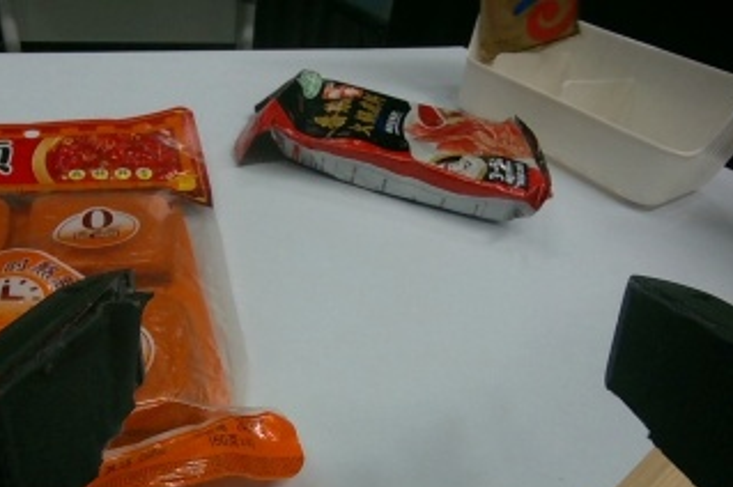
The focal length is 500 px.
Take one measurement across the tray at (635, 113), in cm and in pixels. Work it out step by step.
True span ≈ 23.9 cm
Edges: (469, 43), (728, 157)
Apparent span = √((728 - 469)² + (157 - 43)²) = 283 px
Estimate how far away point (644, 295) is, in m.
0.07
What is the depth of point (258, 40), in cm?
237.9
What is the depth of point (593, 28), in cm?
49.3
